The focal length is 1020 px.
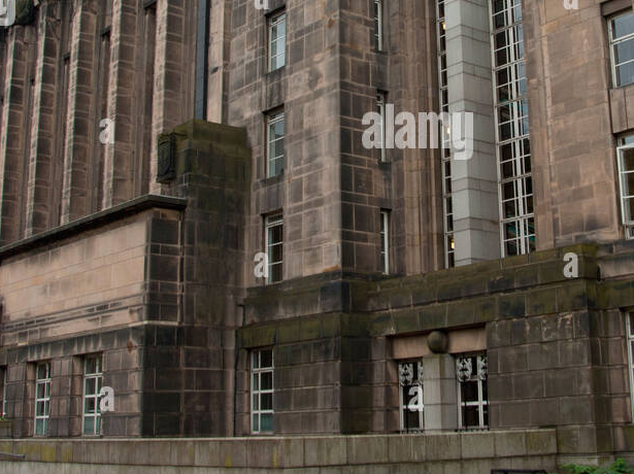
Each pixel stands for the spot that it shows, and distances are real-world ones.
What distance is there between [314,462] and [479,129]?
16.4 m

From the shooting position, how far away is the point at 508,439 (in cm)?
2416

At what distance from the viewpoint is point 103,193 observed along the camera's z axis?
48869 millimetres

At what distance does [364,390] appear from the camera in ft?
108

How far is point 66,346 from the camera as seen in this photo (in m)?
40.6

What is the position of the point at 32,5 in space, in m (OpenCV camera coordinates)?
(-16.04, -13.14, 58.80)

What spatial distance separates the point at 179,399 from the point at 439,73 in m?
14.7

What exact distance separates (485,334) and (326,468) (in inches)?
396

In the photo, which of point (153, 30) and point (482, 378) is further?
point (153, 30)

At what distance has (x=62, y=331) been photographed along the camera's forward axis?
4129 centimetres

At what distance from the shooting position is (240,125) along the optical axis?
39207 mm

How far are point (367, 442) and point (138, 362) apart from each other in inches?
653

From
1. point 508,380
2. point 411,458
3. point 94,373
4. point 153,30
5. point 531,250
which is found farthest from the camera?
point 153,30

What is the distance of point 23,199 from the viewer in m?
59.1

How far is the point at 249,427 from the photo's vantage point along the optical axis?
3716 cm

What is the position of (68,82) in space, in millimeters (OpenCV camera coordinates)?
(-13179, -8257, 55420)

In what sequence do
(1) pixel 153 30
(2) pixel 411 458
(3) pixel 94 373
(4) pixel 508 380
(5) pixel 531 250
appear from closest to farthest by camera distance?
1. (2) pixel 411 458
2. (4) pixel 508 380
3. (5) pixel 531 250
4. (3) pixel 94 373
5. (1) pixel 153 30

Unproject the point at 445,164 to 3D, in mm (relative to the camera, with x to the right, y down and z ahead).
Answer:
(4509, -2539, 35266)

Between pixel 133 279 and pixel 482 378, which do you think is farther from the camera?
pixel 133 279

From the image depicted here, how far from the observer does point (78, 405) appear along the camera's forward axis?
131 feet

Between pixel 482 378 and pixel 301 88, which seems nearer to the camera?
pixel 482 378

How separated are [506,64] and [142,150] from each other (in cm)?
2058

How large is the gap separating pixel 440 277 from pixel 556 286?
5.10 m
